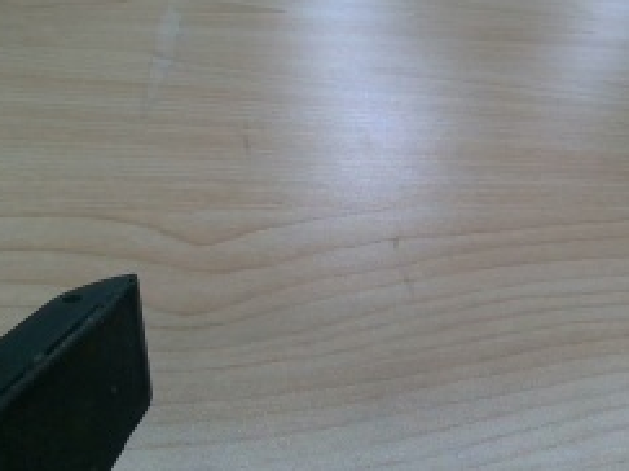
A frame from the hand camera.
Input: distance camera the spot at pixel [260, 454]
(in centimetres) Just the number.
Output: 12.2
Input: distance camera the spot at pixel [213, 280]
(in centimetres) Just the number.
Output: 15.6
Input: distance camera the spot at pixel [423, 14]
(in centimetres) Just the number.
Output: 30.1
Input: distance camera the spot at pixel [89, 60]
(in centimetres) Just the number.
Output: 23.3
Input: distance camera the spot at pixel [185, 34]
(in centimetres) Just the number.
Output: 25.6
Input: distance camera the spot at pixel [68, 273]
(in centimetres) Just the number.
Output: 15.4
